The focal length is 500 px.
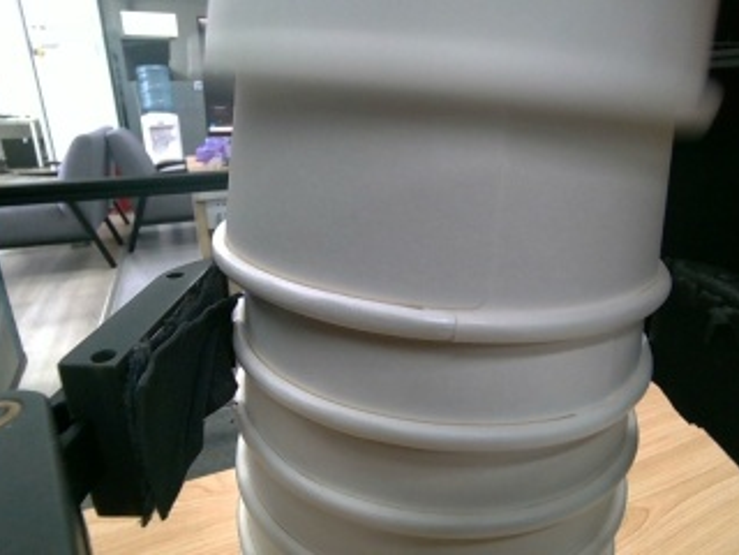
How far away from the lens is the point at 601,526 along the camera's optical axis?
0.252 feet

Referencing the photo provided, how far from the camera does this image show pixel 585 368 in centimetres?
6.2

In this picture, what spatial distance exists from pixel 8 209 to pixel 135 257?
70.9cm

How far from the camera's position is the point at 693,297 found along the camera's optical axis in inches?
3.27

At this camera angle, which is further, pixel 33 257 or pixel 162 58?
pixel 162 58

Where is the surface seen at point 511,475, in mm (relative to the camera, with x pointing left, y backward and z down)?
(-18, -63, 25)

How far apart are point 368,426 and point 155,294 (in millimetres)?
46

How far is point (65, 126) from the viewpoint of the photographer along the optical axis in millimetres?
4241

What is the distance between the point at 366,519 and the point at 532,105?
0.054m

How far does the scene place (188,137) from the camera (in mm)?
4459

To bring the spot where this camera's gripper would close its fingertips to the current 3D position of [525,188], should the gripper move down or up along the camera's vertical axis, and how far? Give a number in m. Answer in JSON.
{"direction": "up", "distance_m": 0.017}

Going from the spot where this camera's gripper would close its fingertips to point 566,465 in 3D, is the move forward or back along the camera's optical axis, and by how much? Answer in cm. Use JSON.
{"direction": "back", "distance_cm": 4.7}

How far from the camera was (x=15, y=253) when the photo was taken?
3.372 m

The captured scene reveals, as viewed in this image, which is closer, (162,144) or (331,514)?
(331,514)

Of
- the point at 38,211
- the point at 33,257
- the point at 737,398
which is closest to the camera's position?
the point at 737,398

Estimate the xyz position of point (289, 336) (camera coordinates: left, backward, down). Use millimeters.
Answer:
(10, -66, 8)

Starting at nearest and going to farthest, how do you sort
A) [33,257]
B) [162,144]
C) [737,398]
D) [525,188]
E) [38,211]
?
[525,188]
[737,398]
[38,211]
[33,257]
[162,144]

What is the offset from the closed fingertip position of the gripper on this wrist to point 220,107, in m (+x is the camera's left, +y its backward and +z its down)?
(0.504, -1.560, -0.568)

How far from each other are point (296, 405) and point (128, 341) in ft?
0.087

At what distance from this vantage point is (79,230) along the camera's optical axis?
115.81 inches

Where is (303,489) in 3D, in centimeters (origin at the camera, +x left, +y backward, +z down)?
(0.9, -6.8, 2.9)

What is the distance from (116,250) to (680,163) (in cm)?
325.4

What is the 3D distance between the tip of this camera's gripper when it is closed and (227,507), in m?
0.353

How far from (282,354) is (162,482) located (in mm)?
29

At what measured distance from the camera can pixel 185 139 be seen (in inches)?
175.29

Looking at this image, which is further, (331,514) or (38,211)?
(38,211)

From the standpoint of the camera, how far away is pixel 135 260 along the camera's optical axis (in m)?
3.203
